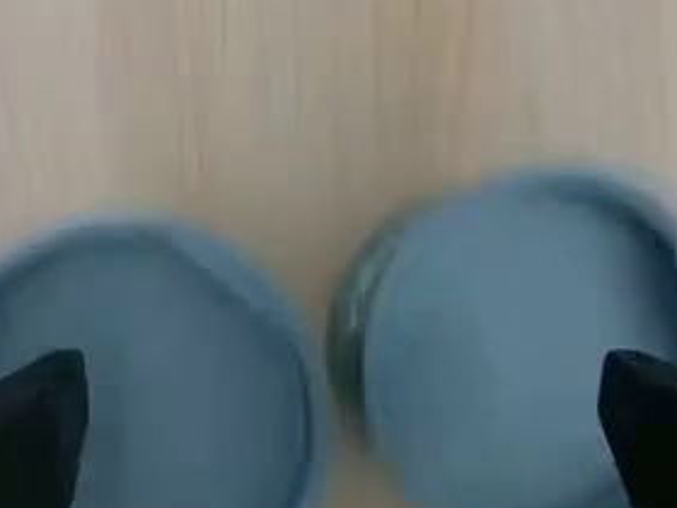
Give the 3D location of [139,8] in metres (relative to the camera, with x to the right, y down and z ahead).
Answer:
(-0.076, -0.093, 0.292)

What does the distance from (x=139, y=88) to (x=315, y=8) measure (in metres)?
0.07

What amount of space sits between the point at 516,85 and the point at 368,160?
0.07 metres

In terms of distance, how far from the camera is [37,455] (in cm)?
8.7

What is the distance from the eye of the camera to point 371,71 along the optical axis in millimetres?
310

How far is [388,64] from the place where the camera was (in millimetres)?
311

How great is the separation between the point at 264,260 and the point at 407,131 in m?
0.07

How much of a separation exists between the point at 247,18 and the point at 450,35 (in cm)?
8.0

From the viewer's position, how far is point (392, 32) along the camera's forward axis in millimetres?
312

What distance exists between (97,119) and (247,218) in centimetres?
6.7

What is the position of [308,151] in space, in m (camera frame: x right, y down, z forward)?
(-0.012, -0.040, 0.305)

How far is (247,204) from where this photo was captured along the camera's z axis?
0.984ft

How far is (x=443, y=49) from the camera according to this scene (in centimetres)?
31.4

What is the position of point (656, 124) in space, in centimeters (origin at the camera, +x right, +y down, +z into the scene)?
(12.8, -5.2, 32.7)

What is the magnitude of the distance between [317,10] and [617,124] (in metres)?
0.13

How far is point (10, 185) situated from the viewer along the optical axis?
0.28 m

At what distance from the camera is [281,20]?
0.30 meters

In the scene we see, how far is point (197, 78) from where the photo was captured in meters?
0.30
